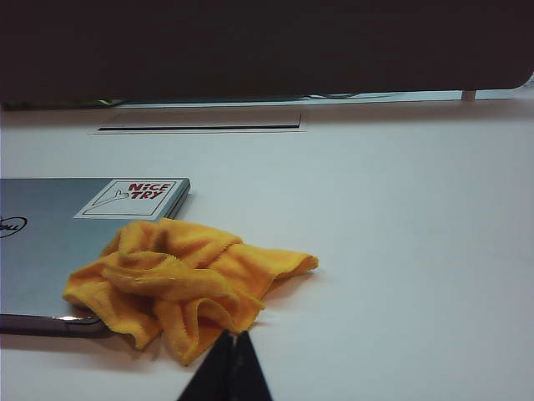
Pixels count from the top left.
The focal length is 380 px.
Someone directly behind the camera, looking where it looks, wants to face the dark oval logo. Should they turn left or right?
Left.
Dragging the dark oval logo to the left in the image: toward the centre or away from the centre?
Away from the centre.
